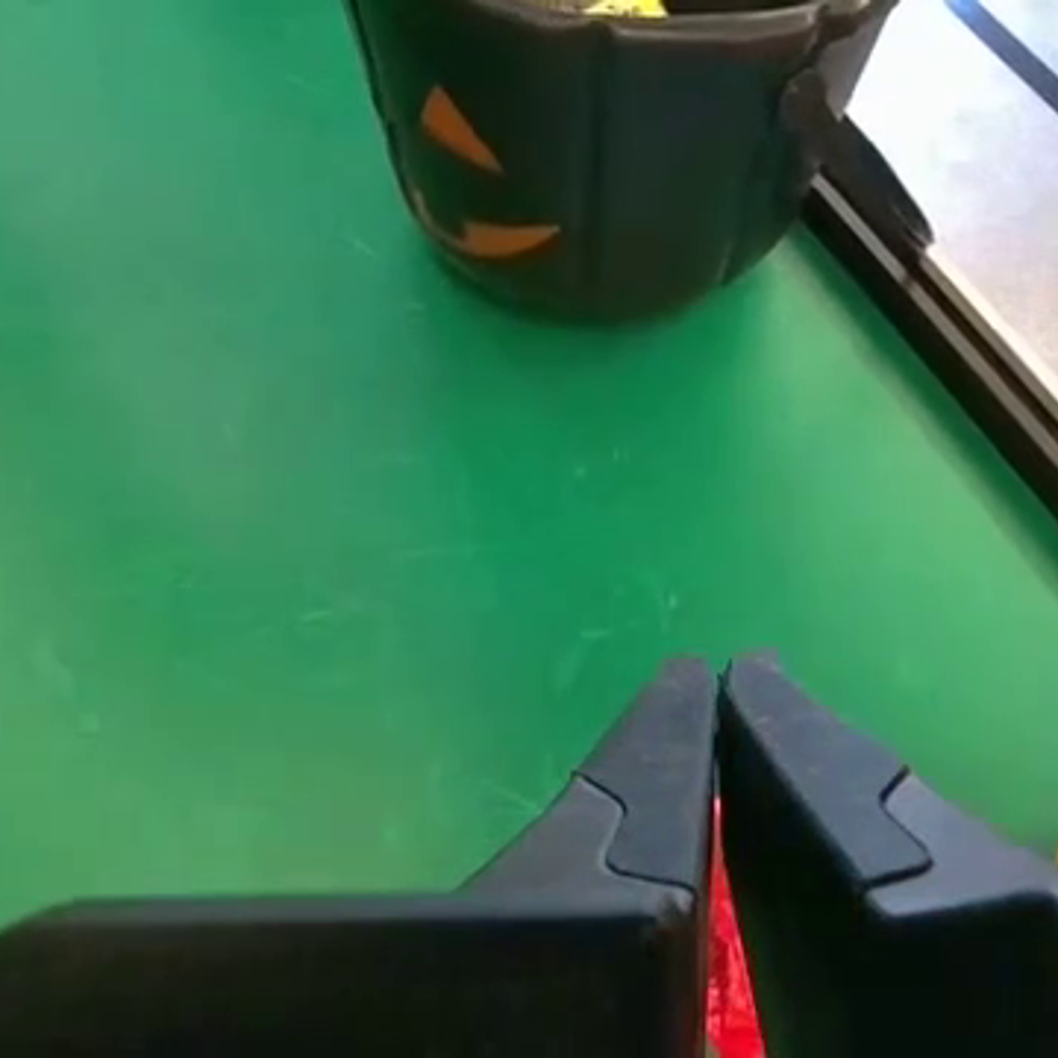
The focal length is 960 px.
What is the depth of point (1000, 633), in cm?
30.9
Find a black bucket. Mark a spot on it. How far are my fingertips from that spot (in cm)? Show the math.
Where the fingertips would meet: at (720, 691), depth ≈ 10.9 cm
Black bucket: at (609, 145), depth ≈ 25.6 cm
Forward = object depth - fingertip depth = 25.6 - 10.9 = 14.7 cm
Right of the fingertips ≈ -1.5 cm
Down from the fingertips ≈ -12.1 cm
Straight-line distance = √(forward² + right² + down²) = √(14.7² + (-1.5)² + (-12.1)²) = 19.1 cm
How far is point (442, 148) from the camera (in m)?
0.28
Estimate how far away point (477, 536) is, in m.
0.31
